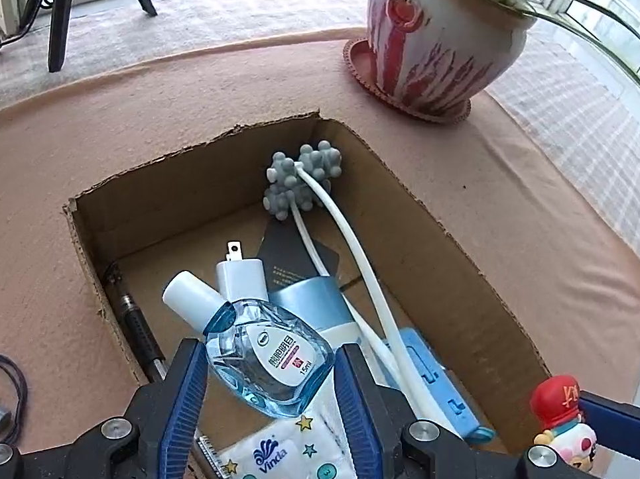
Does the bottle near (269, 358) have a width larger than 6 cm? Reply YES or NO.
NO
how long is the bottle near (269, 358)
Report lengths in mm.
about 55 mm
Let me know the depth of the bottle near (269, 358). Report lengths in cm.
about 11.3 cm
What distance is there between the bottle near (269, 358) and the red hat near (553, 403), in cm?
about 10.0 cm
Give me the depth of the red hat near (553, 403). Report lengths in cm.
about 10.8 cm
